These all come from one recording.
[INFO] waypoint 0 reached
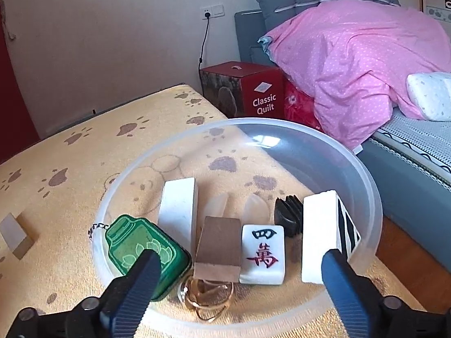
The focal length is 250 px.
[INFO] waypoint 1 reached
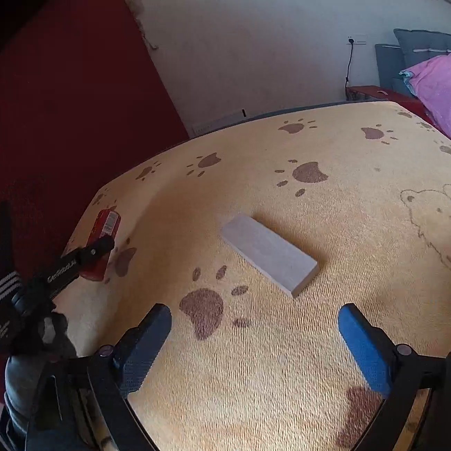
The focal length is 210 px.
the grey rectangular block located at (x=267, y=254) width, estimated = 3 cm
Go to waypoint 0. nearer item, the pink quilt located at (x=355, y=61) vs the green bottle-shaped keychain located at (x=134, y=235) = the green bottle-shaped keychain
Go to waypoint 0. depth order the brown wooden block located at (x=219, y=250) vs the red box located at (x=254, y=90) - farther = the red box
